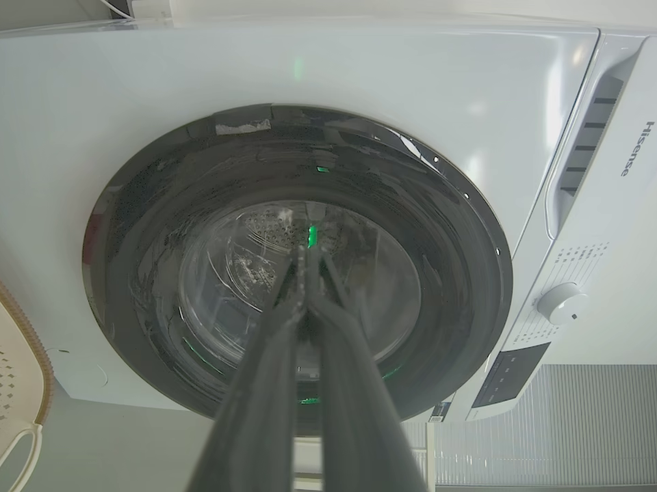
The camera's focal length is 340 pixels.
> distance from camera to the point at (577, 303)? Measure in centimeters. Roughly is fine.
It's 44 centimeters away.
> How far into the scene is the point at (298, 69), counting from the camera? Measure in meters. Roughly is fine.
0.28 meters, roughly.
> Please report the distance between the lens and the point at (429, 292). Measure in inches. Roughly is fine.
Depth: 16 inches.
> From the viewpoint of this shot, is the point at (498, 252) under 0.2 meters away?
no
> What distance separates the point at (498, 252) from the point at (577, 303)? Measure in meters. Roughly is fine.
roughly 0.19 meters
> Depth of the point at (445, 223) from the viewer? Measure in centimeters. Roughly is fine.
34 centimeters from the camera.
